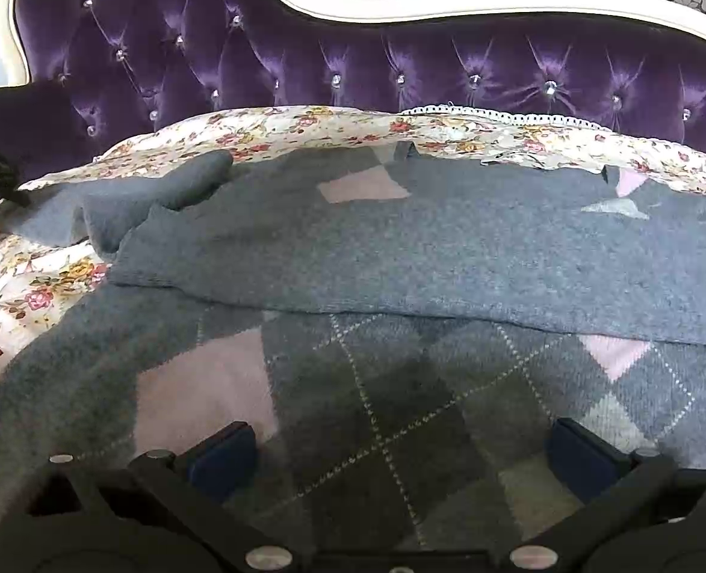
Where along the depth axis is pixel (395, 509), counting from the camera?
107 millimetres.
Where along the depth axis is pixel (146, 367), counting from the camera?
160 millimetres.
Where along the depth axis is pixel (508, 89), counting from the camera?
479 millimetres.
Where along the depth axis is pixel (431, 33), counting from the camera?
498 millimetres.
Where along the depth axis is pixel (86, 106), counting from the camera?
560 millimetres.
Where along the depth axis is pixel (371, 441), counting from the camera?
125 millimetres.
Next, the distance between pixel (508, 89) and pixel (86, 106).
598 millimetres.
